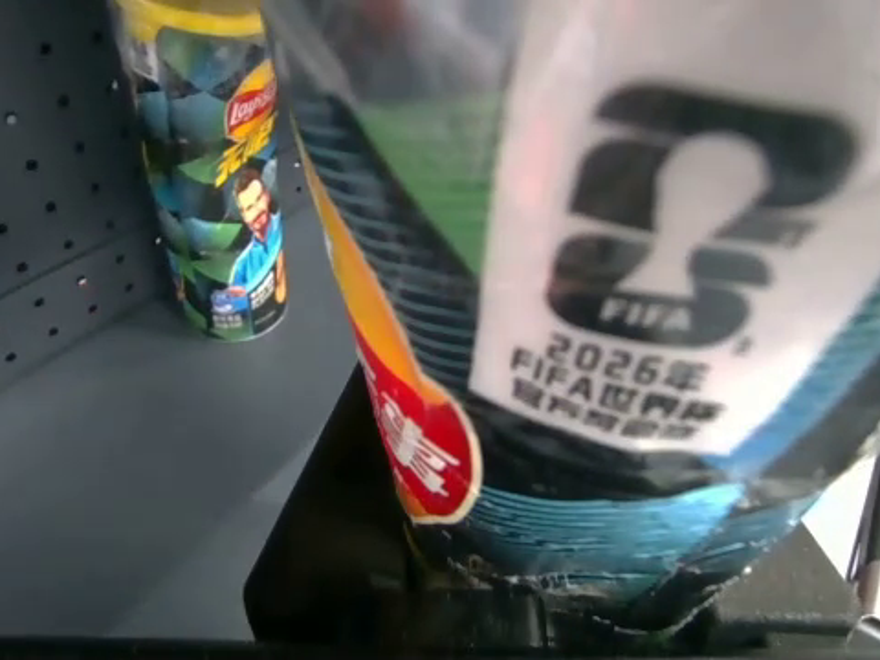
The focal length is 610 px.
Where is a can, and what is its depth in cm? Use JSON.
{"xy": [191, 43], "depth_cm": 22.6}
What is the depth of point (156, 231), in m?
0.356
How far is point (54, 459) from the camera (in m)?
0.305
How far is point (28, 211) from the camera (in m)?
0.282
